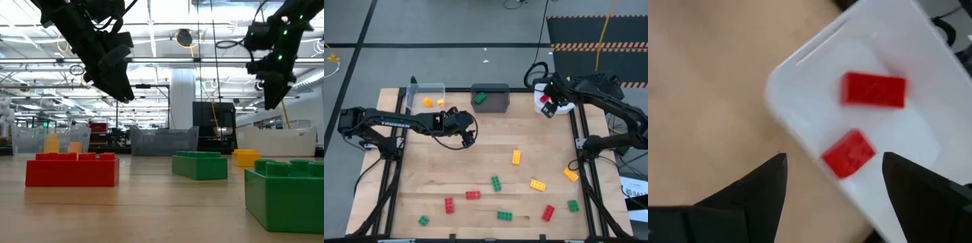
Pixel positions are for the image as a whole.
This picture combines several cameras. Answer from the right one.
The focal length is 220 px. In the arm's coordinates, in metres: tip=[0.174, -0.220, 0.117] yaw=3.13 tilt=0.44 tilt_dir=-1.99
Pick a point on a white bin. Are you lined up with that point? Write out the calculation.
White bin: at (948, 116)
Going straight down, the gripper lands at: (801, 146)
Offset right in the picture ≈ 0.139 m
Offset up in the picture ≈ 0.031 m
Picture right, in the arm's axes = (cos(yaw), sin(yaw)) = (cos(3.13), sin(3.13)) = (-1.000, 0.012)
Picture up, in the arm's axes = (-sin(yaw), cos(yaw)) = (-0.012, -1.000)
Move = offset right × picture right + offset up × picture up = 0.139 × (-1.000, 0.012) + 0.031 × (-0.012, -1.000) = (-0.139, -0.029) m
New position = tip + move = (0.174, -0.220) + (-0.139, -0.029) = (0.035, -0.249) m
Length of the move = √((-0.139)² + (-0.029)²) = 0.142 m
Lined up (within 0.02 m)? 0.142 ≥ 0.02, so no
